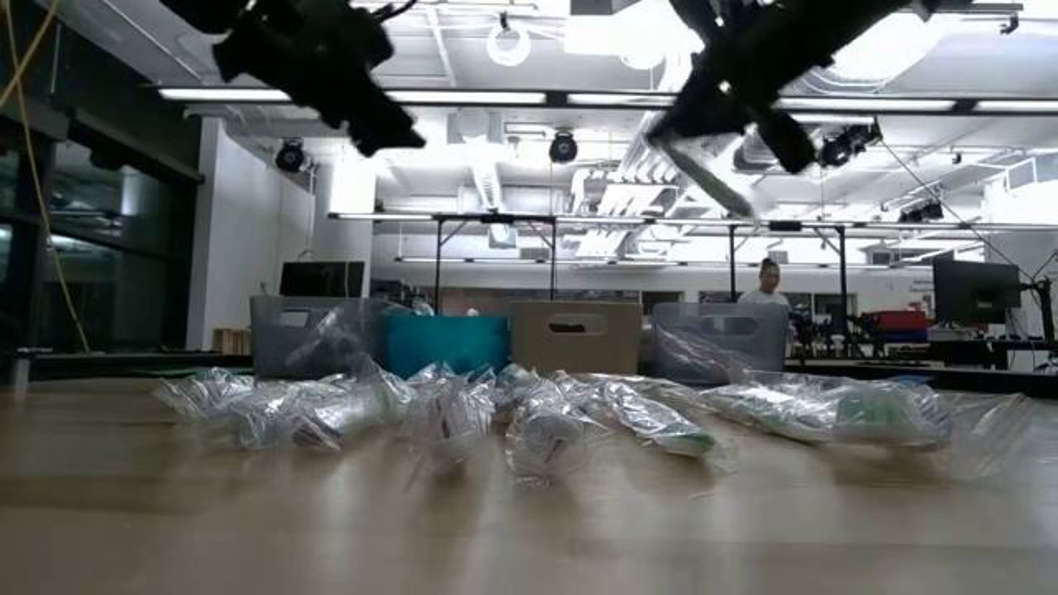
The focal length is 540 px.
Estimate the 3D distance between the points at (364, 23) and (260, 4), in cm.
11.1
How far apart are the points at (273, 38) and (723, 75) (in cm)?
42.2
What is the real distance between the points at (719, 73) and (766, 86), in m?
0.037
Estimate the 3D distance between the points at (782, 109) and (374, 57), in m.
0.404
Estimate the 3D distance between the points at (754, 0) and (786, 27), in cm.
6.6
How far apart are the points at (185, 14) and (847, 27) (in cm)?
58.2
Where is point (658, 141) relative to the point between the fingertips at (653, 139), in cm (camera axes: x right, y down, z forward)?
0.3, 0.4, -0.8
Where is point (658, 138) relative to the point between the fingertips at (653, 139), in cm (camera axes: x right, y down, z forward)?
0.2, 0.1, -1.0
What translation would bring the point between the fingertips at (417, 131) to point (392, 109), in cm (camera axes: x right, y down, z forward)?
-1.7, -1.1, -2.8
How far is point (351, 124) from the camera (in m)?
0.572
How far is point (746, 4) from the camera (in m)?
0.443
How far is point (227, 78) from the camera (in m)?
0.546
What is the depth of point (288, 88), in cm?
53.2
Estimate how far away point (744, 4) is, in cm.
44.3
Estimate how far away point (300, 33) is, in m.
0.451
